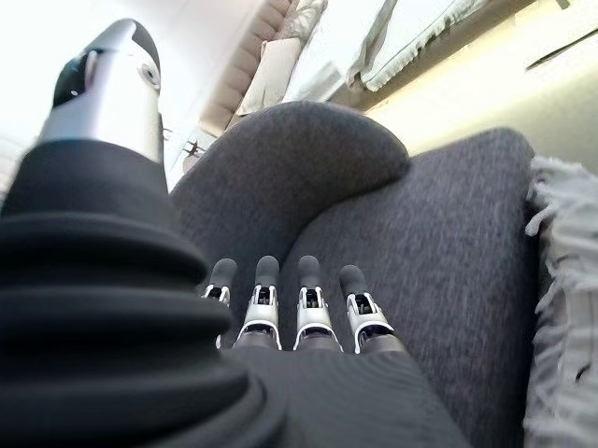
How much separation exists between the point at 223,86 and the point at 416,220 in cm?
211.6

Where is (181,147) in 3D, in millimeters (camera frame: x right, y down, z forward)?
(-626, -414, 1938)

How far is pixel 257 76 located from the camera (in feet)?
7.44

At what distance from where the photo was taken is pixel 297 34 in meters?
2.24

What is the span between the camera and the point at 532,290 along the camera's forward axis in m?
0.38

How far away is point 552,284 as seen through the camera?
357mm

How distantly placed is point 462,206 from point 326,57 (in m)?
1.34

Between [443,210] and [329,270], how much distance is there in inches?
10.26

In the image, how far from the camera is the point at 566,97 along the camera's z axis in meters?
0.80

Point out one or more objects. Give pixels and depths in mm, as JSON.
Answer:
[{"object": "cushion", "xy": [562, 307], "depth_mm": 342}]

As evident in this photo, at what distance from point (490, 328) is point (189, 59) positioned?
2.42 m

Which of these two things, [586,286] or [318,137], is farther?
[318,137]

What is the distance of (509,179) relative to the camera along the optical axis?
1.437 ft

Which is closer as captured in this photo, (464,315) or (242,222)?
(464,315)

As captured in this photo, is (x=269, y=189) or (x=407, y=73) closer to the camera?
(x=269, y=189)

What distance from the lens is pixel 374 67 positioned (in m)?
1.26

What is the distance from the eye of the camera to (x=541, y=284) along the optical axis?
1.245 feet

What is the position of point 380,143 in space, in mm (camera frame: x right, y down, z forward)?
(214, -136, 601)
